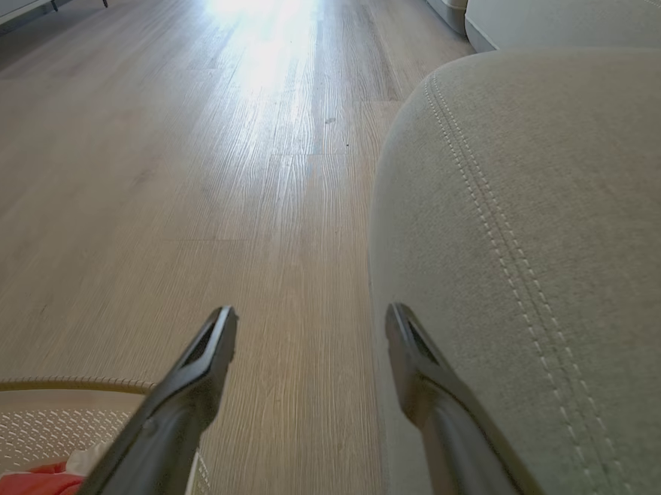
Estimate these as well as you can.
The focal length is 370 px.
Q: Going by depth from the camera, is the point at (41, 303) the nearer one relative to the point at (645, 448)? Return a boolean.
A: false
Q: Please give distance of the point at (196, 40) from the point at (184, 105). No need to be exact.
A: 61 centimeters
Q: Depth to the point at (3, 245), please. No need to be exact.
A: 66 centimeters
